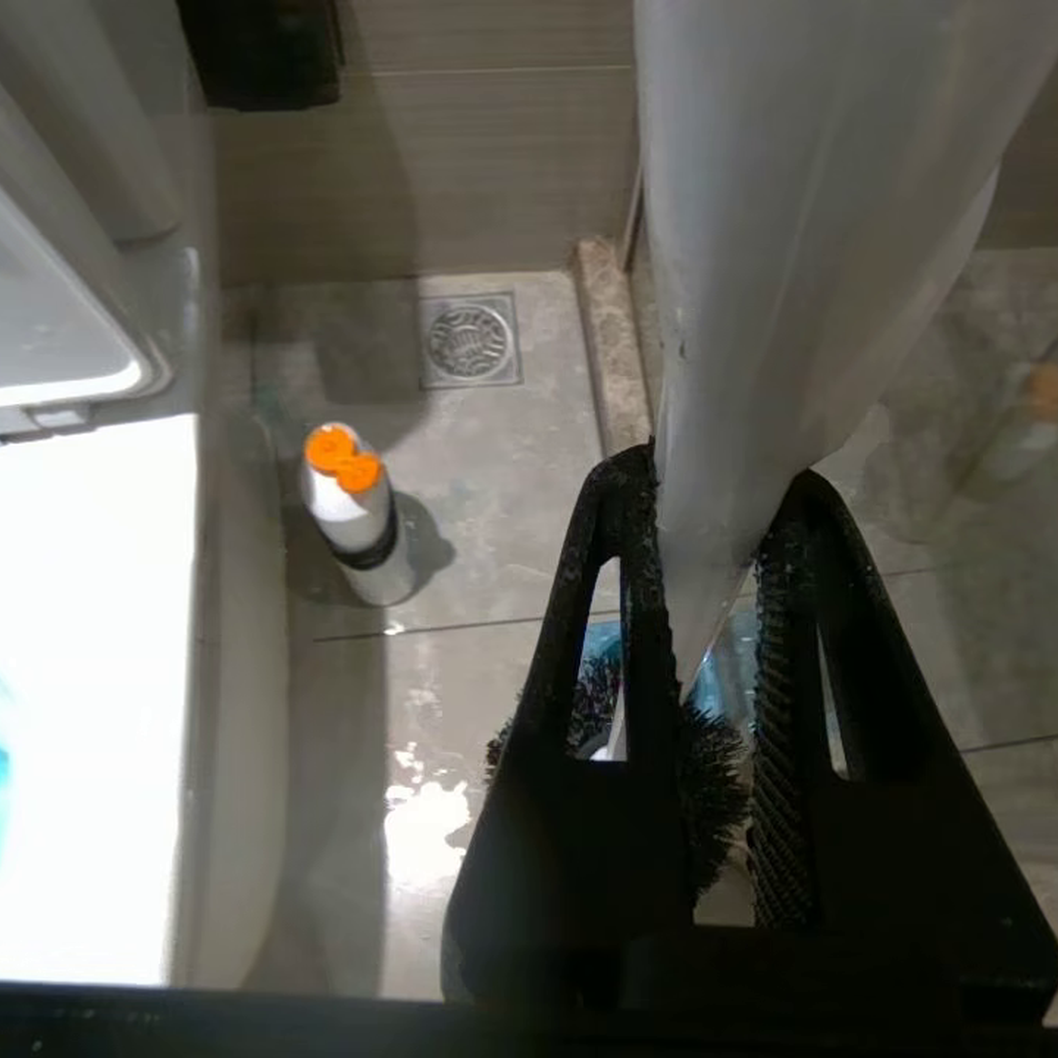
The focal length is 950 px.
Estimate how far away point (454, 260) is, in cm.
95.6
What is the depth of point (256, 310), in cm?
94.7
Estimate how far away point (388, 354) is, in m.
0.947
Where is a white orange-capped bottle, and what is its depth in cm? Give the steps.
Location: (348, 497)
Edges: (322, 534), (394, 493)
Size in pixels = √((394 − 322)² + (534 − 493)²) = 83 px
Real size ≈ 5.7 cm
Depth = focal length × real size ÷ size in pixels = 950 × 5.7 ÷ 83 = 65.2 cm
